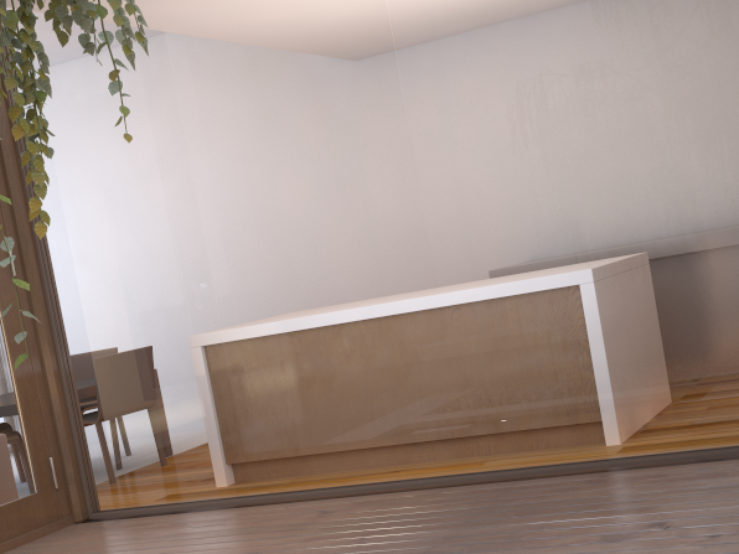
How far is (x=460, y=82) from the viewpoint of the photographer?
4.11 meters

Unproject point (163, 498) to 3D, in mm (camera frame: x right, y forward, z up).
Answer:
(-887, 5106, -1016)

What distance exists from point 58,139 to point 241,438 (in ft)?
5.31

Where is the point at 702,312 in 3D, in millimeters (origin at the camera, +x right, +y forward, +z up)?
(1214, 3682, -133)

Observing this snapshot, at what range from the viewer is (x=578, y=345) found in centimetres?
395

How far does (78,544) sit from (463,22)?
2.70 m

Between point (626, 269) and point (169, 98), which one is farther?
point (169, 98)

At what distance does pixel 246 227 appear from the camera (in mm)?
4710

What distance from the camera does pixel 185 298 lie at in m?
4.92

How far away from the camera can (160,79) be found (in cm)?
486

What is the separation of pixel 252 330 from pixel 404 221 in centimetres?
89

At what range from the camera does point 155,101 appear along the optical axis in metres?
4.89

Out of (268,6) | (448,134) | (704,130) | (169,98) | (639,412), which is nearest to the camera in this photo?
(704,130)

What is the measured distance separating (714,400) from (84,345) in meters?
2.98

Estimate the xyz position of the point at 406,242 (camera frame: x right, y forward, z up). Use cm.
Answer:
(15, 431, 14)

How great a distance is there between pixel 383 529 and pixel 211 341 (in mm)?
1433

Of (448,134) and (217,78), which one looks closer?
(448,134)

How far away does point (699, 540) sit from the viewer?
282 cm

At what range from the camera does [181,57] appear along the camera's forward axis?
4.79m

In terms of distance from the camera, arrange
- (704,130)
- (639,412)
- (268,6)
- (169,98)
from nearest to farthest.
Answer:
(704,130), (639,412), (268,6), (169,98)

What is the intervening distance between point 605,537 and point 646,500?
0.36m

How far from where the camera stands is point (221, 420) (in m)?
4.89

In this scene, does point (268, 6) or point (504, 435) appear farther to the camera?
point (268, 6)
